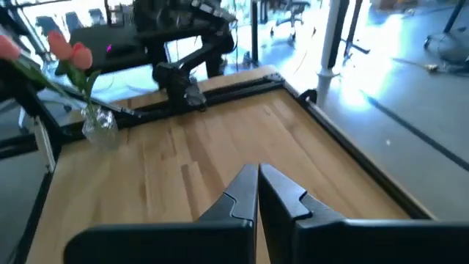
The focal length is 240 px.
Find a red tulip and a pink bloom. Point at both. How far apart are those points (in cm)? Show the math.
Red tulip: at (82, 56), depth: about 42.7 cm
Pink bloom: at (61, 48), depth: about 40.2 cm
Offset in the image plane: about 2.1 cm
Depth offset = 42.7 - 40.2 = 2.5 cm
Total distance = sqrt(offset in the image plane^2 + depth offset^2) = sqrt(2.1^2 + 2.5^2) = 3.3 cm
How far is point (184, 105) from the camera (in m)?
0.767
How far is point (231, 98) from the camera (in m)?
0.811
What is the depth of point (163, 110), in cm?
76.6
